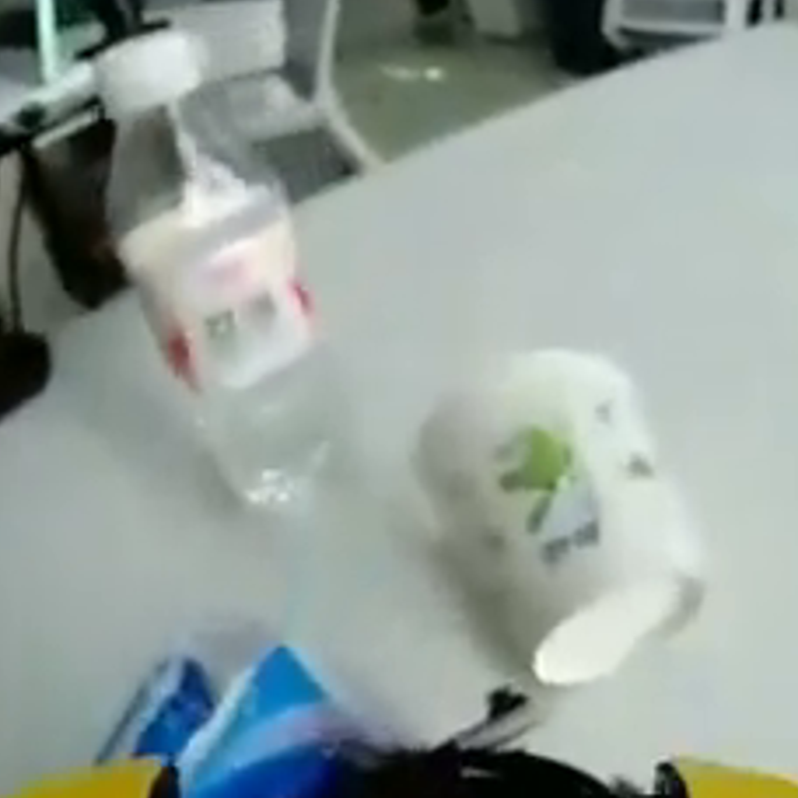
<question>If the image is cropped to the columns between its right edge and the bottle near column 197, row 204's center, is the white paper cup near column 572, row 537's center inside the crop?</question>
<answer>yes</answer>
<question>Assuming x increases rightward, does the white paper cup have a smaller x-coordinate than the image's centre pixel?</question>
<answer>no</answer>
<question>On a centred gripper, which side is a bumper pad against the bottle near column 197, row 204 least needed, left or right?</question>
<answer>right</answer>
